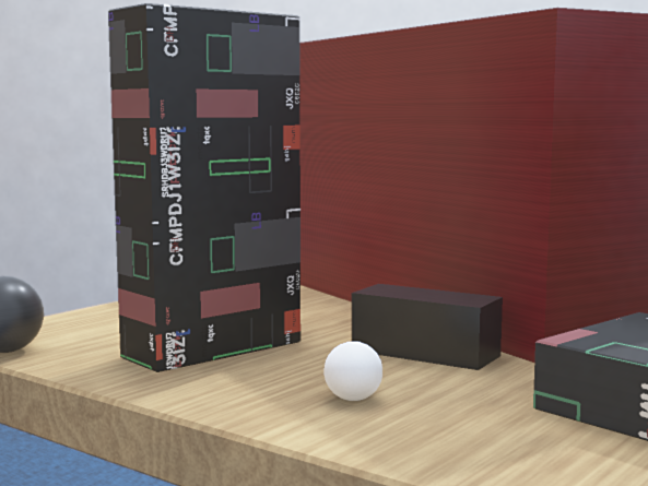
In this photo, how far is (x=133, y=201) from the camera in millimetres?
437

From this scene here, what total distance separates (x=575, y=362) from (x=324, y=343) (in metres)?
0.161

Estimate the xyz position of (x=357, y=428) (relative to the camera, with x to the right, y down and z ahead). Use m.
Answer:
(0.013, 0.073, 0.362)

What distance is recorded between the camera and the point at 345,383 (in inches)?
15.15

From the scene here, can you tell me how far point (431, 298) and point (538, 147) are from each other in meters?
0.090

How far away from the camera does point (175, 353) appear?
443 mm

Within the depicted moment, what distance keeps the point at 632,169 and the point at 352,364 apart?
0.186 metres

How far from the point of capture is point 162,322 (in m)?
0.436

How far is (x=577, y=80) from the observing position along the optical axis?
1.445 feet

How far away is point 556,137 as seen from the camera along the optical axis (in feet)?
1.438

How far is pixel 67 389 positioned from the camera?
415 mm

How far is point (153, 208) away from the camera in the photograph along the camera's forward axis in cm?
42.6

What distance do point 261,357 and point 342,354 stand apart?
88 mm

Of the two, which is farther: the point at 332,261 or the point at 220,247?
the point at 332,261

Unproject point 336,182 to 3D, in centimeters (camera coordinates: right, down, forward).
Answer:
(0.8, -4.0, 60.8)

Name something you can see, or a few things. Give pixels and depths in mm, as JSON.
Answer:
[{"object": "block", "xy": [428, 324], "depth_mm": 454}, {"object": "box", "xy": [205, 181], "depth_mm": 444}, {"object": "ball", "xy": [353, 371], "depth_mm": 384}]

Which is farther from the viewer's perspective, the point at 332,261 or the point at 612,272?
the point at 332,261
